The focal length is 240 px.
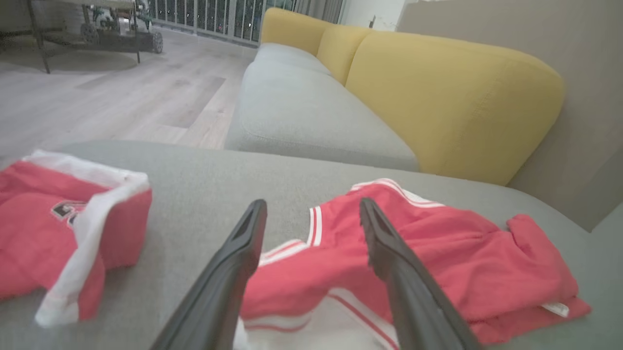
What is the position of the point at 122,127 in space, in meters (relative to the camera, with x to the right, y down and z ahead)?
(-0.887, -0.271, 1.085)

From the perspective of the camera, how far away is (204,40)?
335.5cm

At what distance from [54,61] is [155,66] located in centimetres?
66.7

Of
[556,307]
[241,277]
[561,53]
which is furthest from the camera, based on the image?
[561,53]

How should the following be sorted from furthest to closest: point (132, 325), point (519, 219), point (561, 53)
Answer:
point (561, 53) → point (519, 219) → point (132, 325)

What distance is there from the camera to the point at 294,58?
175.0 centimetres

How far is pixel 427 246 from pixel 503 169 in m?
0.702

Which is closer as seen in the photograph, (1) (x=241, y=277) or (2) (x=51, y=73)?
(1) (x=241, y=277)

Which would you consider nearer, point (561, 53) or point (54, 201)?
point (54, 201)

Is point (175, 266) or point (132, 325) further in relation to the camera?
point (175, 266)

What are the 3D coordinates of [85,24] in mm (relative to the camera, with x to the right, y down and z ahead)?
(-2048, -1458, 2004)

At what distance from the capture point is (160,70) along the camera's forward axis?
194.5 cm

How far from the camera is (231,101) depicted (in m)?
1.734

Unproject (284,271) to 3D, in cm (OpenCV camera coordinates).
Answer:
(-1.9, 5.9, 16.2)

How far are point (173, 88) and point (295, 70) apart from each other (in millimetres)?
1002

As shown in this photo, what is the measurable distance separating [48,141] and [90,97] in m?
0.516

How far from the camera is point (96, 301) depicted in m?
0.140

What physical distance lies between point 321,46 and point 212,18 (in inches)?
77.41

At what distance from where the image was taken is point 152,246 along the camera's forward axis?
21.8 centimetres

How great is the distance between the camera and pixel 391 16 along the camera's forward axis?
1.774 metres

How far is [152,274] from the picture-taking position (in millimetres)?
197

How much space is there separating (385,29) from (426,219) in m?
2.057

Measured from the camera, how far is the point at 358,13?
8.128 ft
